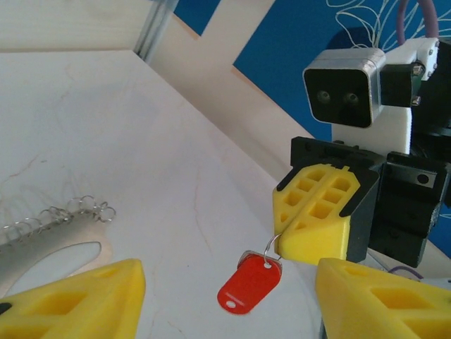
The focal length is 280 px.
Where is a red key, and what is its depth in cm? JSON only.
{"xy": [256, 278], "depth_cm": 15.3}
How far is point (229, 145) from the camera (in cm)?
68.4
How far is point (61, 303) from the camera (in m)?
0.072
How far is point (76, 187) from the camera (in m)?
0.376
